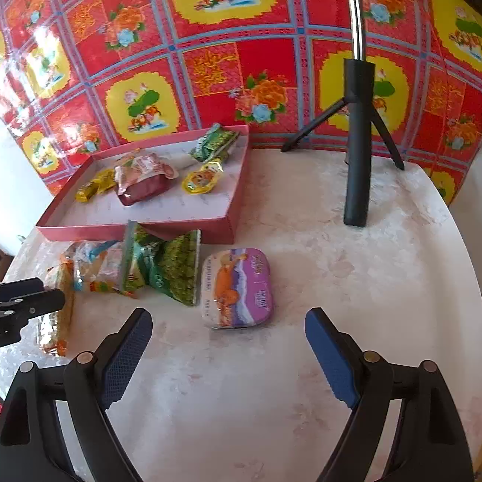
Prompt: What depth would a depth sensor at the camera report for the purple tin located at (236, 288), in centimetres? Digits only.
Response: 14.9

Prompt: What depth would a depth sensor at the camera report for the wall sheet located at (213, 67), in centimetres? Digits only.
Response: 20.4

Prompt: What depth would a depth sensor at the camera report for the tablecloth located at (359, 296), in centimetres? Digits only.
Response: 14.4

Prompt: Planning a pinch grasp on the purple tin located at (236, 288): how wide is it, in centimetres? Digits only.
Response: 4.7

